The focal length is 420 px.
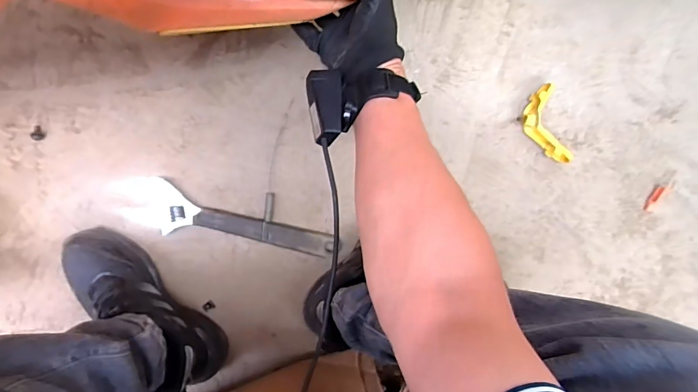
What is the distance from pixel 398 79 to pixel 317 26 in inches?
5.33

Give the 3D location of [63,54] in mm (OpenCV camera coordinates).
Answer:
(-383, -190, 560)

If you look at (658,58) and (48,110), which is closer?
(48,110)

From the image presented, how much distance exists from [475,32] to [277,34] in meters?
0.290

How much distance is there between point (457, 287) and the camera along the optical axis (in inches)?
10.57

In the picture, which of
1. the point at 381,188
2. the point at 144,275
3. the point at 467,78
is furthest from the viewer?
the point at 467,78

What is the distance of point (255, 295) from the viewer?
62.8cm

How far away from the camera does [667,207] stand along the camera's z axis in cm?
68.1

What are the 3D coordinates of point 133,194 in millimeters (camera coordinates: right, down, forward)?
(-302, -2, 583)

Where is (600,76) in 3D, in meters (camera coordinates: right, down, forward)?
(0.387, -0.184, 0.641)

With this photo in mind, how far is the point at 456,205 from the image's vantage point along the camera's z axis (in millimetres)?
307

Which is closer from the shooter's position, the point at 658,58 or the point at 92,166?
the point at 92,166

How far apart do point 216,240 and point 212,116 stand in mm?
178

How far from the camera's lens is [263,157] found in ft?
1.971

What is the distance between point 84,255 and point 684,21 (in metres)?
0.938

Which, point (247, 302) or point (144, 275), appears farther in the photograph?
point (247, 302)

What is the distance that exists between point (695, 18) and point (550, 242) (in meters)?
0.414

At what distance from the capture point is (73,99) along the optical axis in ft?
1.867

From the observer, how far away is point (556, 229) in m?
0.653

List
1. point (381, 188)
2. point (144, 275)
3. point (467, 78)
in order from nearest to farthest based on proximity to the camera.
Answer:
point (381, 188) → point (144, 275) → point (467, 78)

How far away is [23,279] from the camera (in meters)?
0.583

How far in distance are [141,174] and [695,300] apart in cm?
90.7

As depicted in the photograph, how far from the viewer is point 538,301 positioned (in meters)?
0.343
